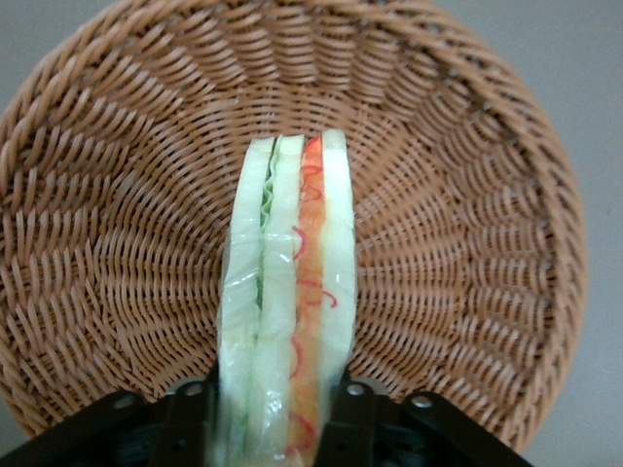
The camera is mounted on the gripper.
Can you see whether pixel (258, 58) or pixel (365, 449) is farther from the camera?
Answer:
pixel (258, 58)
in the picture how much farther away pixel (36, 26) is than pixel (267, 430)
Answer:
8.2 cm
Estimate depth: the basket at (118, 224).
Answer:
21.4 cm
